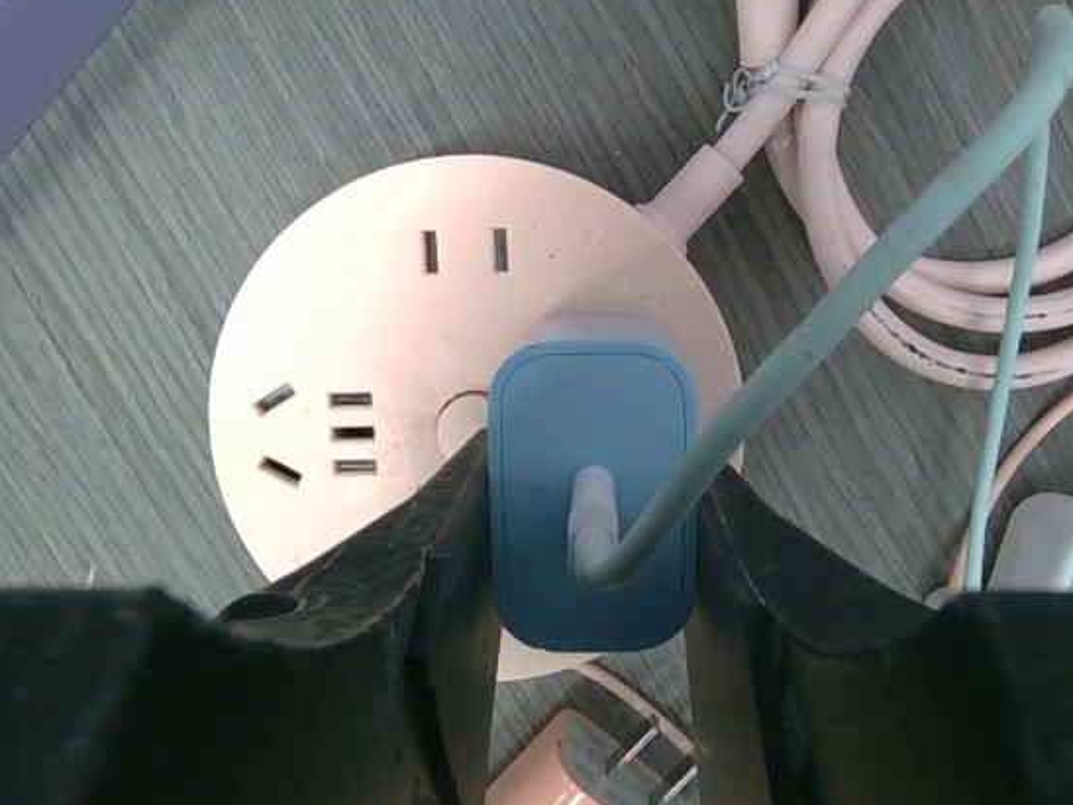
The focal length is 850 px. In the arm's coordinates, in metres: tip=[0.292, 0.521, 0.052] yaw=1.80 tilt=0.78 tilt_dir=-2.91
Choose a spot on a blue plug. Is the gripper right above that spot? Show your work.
Blue plug: at (591, 405)
Going straight down, the gripper lands at: (595, 454)
Error right in the picture ≈ 0.000 m
Error up in the picture ≈ 0.014 m
Picture right, in the arm's axes = (cos(yaw), sin(yaw)) = (cos(1.80), sin(1.80)) = (-0.227, 0.974)
Picture up, in the arm's axes = (-sin(yaw), cos(yaw)) = (-0.974, -0.227)
Move = error right × picture right + error up × picture up = 0.000 × (-0.227, 0.974) + 0.014 × (-0.974, -0.227) = (-0.014, -0.003) m
Target = tip + move = (0.292, 0.521) + (-0.014, -0.003) = (0.278, 0.518) m
Length of the move = √((-0.014)² + (-0.003)²) = 0.014 m
Lined up (within 0.02 m)? 0.014 < 0.02, so yes
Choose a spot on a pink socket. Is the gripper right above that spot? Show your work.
Pink socket: at (365, 307)
Going straight down, the gripper lands at: (595, 454)
Error right in the picture ≈ -0.042 m
Error up in the picture ≈ 0.025 m
Picture right, in the arm's axes = (cos(yaw), sin(yaw)) = (cos(1.80), sin(1.80)) = (-0.227, 0.974)
Picture up, in the arm's axes = (-sin(yaw), cos(yaw)) = (-0.974, -0.227)
Move = error right × picture right + error up × picture up = -0.042 × (-0.227, 0.974) + 0.025 × (-0.974, -0.227) = (-0.015, -0.047) m
Target = tip + move = (0.292, 0.521) + (-0.015, -0.047) = (0.277, 0.474) m
Length of the move = √((-0.015)² + (-0.047)²) = 0.049 m
Lined up (within 0.02 m)? 0.049 ≥ 0.02, so no
